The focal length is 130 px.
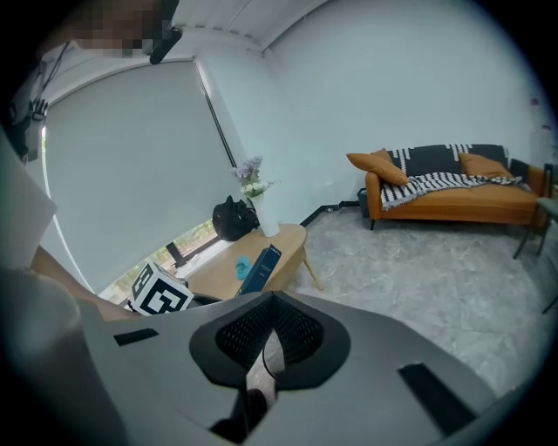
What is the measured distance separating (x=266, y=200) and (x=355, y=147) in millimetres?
1395

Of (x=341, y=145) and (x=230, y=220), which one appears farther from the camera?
(x=341, y=145)

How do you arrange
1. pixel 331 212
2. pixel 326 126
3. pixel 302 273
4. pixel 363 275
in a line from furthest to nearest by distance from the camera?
pixel 331 212 > pixel 326 126 > pixel 302 273 > pixel 363 275

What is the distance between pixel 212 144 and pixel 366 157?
139.6cm

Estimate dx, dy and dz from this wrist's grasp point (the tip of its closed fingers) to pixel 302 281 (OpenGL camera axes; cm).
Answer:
(21.3, -35.8, -81.1)

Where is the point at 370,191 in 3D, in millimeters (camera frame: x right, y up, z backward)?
(772, 283, -905)

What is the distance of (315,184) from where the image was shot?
5.921 feet

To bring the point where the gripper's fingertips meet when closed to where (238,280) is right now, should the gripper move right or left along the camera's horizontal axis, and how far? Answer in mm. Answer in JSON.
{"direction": "left", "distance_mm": 135}

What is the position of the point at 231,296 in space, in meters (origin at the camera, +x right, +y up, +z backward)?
(-0.149, -0.240, -0.406)

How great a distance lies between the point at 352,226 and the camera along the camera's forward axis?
1276 mm

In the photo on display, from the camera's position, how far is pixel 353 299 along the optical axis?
0.635 metres

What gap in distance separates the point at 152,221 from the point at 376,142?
7.473ft

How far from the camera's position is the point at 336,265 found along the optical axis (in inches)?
36.38

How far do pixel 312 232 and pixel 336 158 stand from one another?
39.25 inches

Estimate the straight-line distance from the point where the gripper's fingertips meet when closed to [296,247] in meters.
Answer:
0.439

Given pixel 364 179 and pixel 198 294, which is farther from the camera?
pixel 364 179

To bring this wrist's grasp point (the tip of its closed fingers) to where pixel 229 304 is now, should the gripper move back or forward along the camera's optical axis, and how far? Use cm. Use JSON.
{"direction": "back", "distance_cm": 2.2}

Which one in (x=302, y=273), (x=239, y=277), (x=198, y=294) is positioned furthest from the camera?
(x=302, y=273)

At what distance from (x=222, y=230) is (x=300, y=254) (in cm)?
70.8

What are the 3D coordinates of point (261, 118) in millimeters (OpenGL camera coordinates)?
(-146, 1126, -1149)

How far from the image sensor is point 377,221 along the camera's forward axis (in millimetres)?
1164

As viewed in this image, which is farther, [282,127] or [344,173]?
[344,173]

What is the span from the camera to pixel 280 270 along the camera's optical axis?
45.1 centimetres

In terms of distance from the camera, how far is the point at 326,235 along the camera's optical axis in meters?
1.339

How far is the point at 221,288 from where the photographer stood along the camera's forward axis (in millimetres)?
466

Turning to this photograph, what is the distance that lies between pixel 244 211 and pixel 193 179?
0.553 meters

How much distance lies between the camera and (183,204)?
3.219 ft
